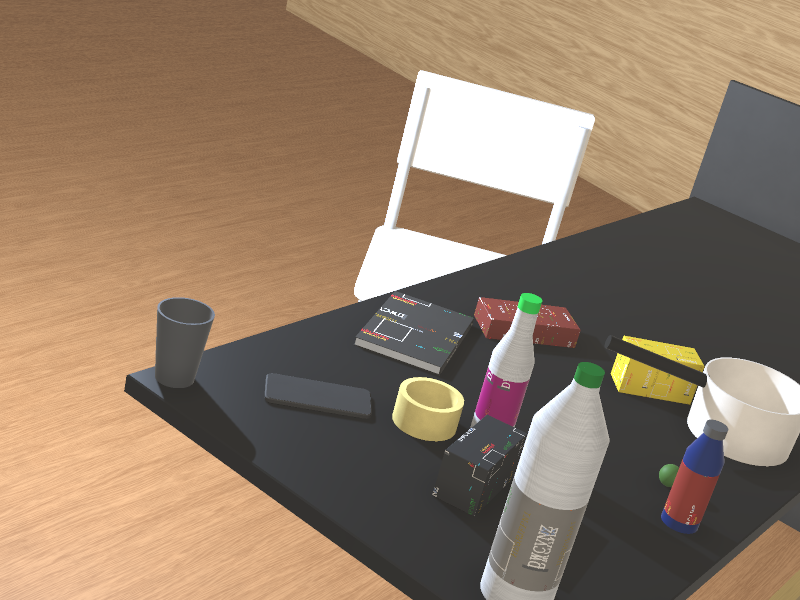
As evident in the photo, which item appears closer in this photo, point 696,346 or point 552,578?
point 552,578

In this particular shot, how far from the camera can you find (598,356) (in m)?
2.130

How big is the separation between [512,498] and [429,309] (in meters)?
0.728

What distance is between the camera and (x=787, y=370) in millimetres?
2260

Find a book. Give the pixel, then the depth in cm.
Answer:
[415,332], 201.8 cm

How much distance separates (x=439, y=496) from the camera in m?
1.627

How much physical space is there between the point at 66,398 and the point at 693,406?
1533 mm

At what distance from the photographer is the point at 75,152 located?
13.920 ft

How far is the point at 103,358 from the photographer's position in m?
3.076

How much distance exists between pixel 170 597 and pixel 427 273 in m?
0.926

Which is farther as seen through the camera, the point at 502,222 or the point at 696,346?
the point at 502,222

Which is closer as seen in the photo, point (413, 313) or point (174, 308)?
point (174, 308)

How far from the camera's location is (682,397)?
6.682ft

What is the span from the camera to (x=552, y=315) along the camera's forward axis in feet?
7.048

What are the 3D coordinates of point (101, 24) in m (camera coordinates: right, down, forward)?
(-1.364, -1.259, 5.708)

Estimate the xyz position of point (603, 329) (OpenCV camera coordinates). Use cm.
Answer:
(36.4, 5.3, 223.6)

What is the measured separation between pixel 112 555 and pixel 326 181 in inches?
91.90

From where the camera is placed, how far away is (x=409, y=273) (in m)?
2.808
